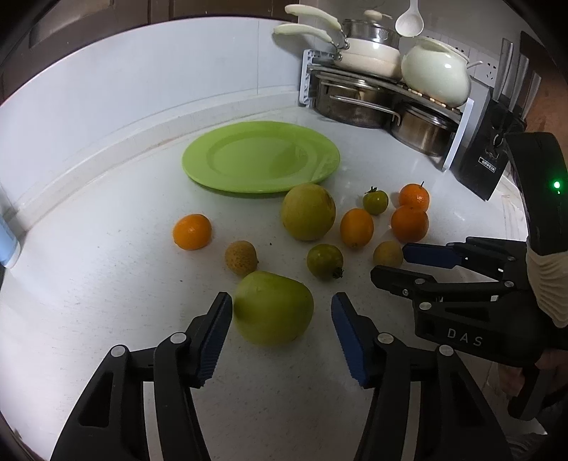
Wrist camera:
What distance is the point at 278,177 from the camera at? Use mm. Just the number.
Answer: 255
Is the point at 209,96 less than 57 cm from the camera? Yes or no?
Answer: Yes.
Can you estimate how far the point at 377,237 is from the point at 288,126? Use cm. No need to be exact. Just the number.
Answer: 25
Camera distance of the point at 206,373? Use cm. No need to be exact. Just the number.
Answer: 7
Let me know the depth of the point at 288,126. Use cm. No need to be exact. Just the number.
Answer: 34
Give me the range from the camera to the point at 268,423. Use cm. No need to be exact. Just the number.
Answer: 10
